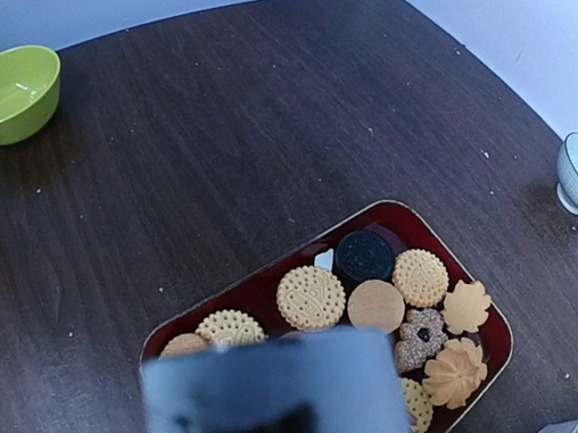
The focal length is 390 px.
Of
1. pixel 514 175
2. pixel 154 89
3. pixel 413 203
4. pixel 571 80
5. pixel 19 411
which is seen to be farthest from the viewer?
pixel 571 80

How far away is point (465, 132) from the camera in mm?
408

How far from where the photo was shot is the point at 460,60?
0.498 m

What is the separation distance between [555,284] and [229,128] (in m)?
0.354

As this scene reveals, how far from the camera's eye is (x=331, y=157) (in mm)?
350

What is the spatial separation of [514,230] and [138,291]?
1.136 feet

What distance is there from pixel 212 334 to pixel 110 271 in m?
0.091

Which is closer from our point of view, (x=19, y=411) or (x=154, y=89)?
(x=19, y=411)

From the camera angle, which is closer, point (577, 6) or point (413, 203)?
point (413, 203)

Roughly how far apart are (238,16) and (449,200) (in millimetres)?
350

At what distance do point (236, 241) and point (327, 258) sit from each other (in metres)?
0.069

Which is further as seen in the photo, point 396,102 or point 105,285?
point 396,102

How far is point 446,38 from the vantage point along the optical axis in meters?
0.532

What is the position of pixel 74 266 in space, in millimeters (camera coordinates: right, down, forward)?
(-159, 38, 254)

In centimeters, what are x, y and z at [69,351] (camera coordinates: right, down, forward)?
(-14.9, 9.2, 22.3)

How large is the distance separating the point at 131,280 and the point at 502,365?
0.280 meters

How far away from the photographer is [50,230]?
0.265m

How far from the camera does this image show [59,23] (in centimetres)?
40.0

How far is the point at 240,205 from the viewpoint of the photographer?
307mm

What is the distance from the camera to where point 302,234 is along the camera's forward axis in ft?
0.991

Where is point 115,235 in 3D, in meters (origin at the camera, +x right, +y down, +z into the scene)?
(-0.132, 0.015, 0.274)

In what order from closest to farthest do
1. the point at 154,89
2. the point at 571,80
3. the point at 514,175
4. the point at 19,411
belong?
1. the point at 19,411
2. the point at 154,89
3. the point at 514,175
4. the point at 571,80

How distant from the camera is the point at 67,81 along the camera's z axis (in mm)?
352
